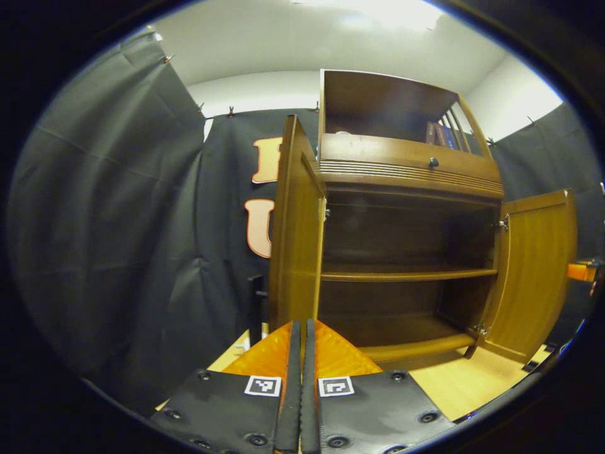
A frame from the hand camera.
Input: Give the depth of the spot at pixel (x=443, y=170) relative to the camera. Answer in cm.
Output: Around 41.8 cm.
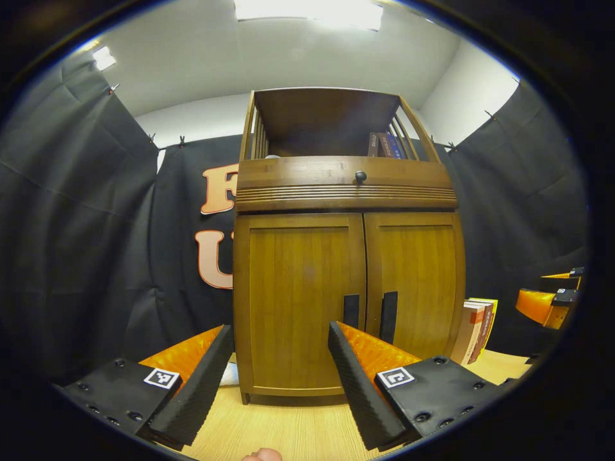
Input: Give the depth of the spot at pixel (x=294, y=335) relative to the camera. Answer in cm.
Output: Around 37.5 cm.
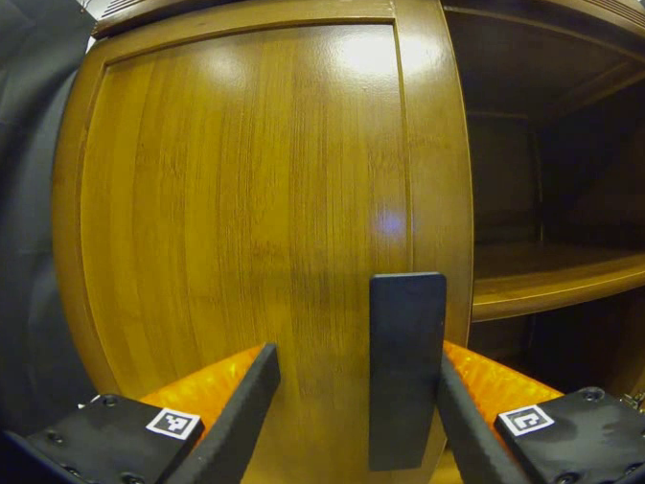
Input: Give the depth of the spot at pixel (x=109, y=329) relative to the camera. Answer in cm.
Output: Around 17.1 cm.
